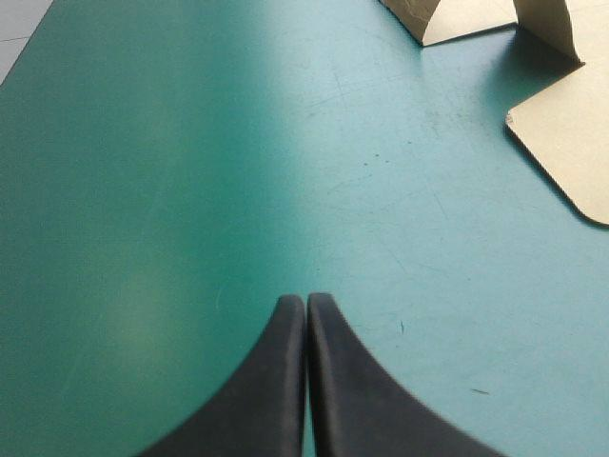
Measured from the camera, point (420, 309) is 28.1 cm away.
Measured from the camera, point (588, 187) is 33.1 cm away.
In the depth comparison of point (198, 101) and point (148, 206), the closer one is point (148, 206).
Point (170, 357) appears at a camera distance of 27.7 cm.
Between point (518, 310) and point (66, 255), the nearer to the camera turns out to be point (518, 310).
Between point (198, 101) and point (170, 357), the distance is 25.4 cm.
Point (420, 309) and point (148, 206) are 21.3 cm apart.
